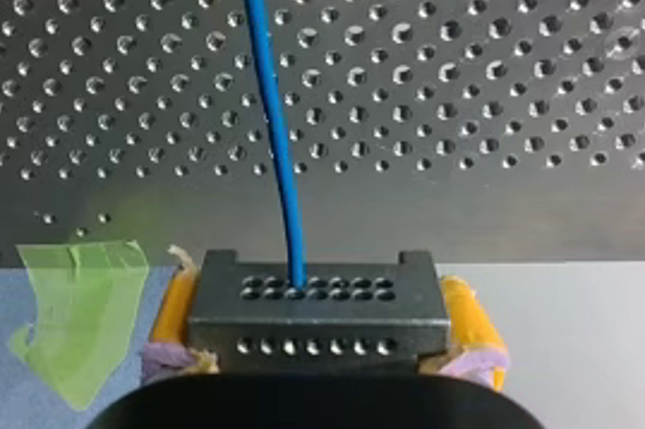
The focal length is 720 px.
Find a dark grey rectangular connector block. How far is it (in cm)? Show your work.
Pixel: (358, 322)
Opposite edges: (193, 310), (444, 313)
Size in pixels = sqrt((444 - 193)^2 + (313 - 310)^2) = 251 px
Actual size: about 3.9 cm
Distance = focal length * actual size / size in pixels = 720 * 3.9 / 251 = 11.2 cm
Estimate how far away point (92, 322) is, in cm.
40.7
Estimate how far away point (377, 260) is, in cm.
39.1
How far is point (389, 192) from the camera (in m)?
0.360
